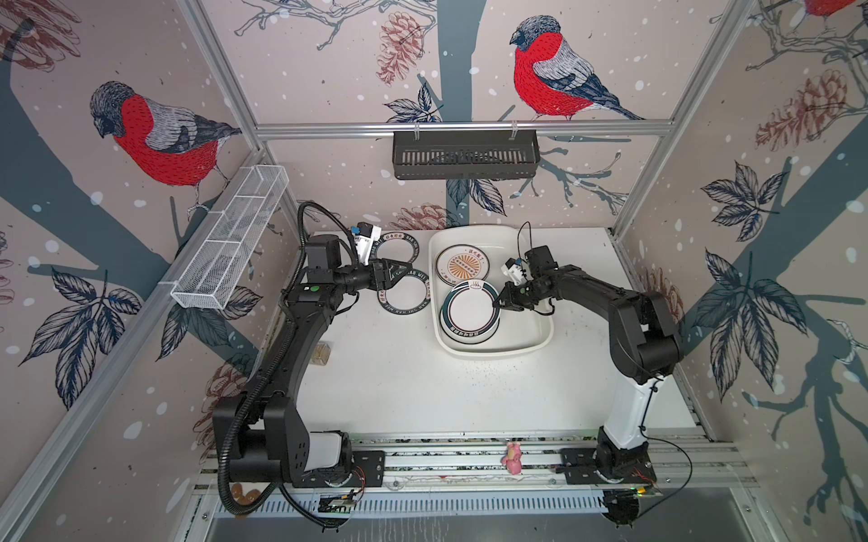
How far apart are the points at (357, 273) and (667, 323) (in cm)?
57.3
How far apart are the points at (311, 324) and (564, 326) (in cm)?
73.5
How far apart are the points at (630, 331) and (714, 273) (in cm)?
46.4
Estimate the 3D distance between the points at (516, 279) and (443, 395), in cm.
36.9
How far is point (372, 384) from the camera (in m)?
0.886
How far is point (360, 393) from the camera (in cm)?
90.8
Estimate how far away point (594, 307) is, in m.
0.622
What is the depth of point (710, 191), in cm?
81.1
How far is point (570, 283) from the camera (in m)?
0.687
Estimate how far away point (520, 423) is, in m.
0.817
